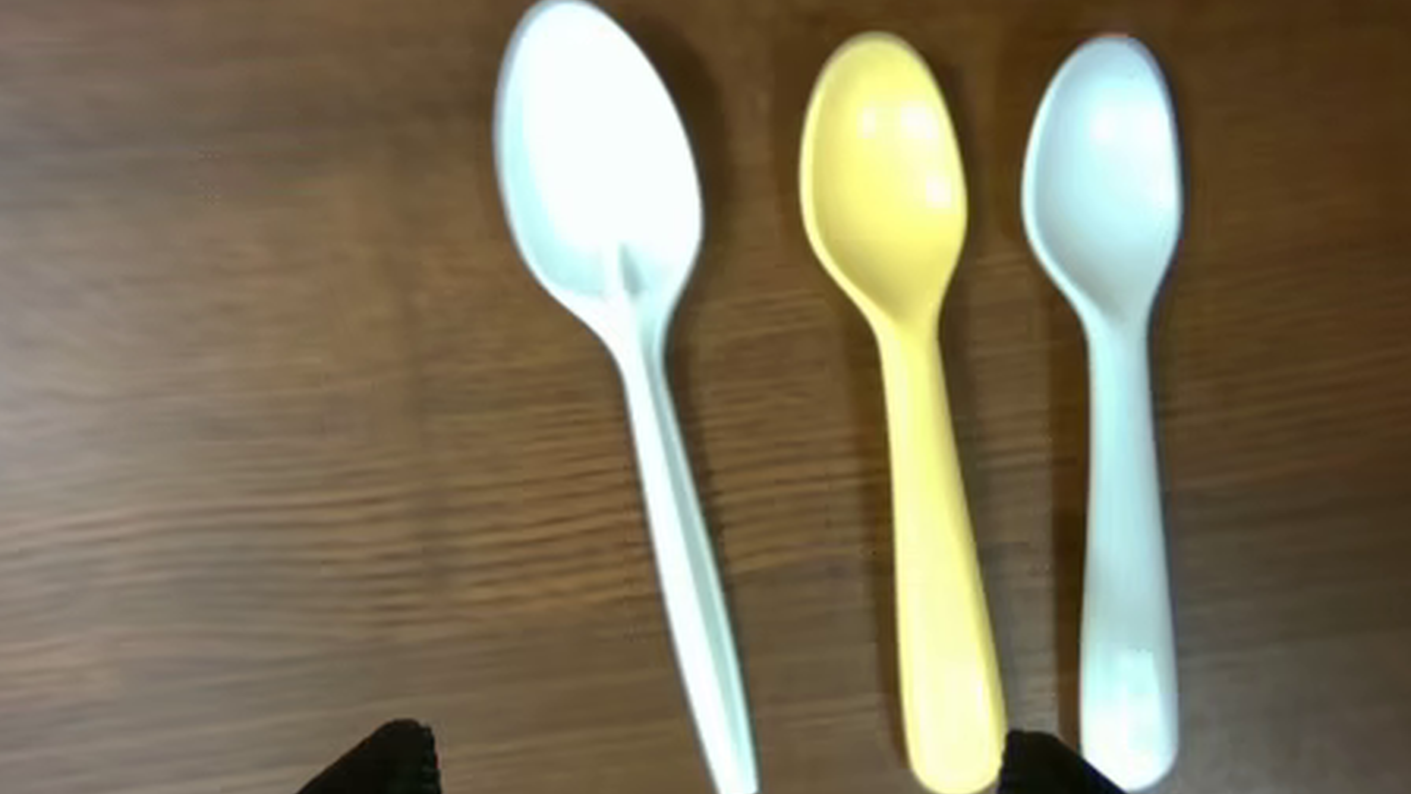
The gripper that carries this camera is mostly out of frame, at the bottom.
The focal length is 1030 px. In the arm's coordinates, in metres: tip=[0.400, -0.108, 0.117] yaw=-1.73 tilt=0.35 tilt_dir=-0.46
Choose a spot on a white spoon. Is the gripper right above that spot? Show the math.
White spoon: pixel (1107, 146)
Where the gripper would land: (656, 511)
Gap right in the image ≈ 0.091 m
Gap up in the image ≈ 0.075 m
Image right, in the arm's axes = (cos(yaw), sin(yaw)) = (cos(-1.73), sin(-1.73)) = (-0.159, -0.987)
Image up, in the arm's axes = (-sin(yaw), cos(yaw)) = (0.987, -0.159)
Move = gap right × image right + gap up × image up = 0.091 × (-0.159, -0.987) + 0.075 × (0.987, -0.159) = (0.060, -0.102) m
Target = tip + move = (0.400, -0.108) + (0.060, -0.102) = (0.460, -0.210) m
Distance to move = √(0.060² + (-0.102)²) = 0.118 m
Lined up (within 0.02 m)? 0.118 ≥ 0.02, so no
